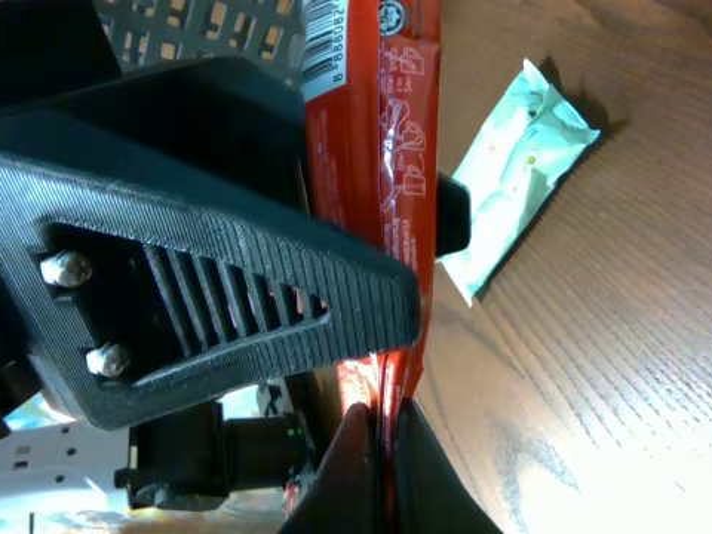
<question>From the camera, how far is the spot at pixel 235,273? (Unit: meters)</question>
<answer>That's 0.082 meters.</answer>
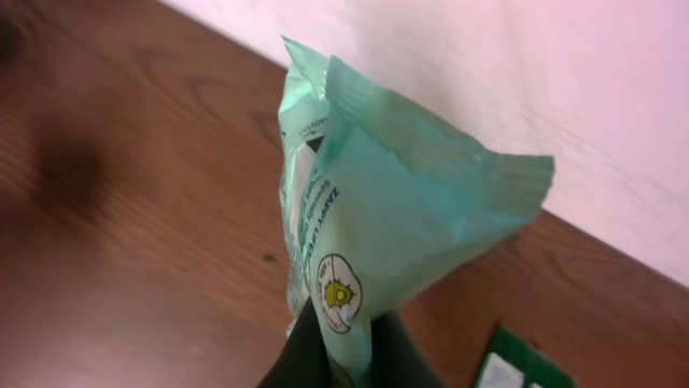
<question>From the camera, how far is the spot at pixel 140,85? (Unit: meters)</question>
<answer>That's 0.484 meters.</answer>
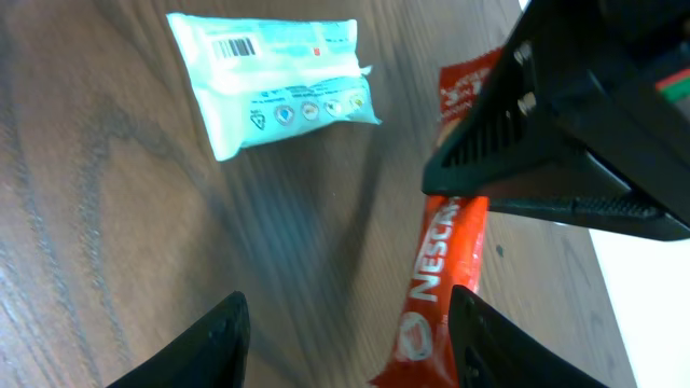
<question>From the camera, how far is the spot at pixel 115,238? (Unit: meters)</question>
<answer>That's 0.169 meters.</answer>
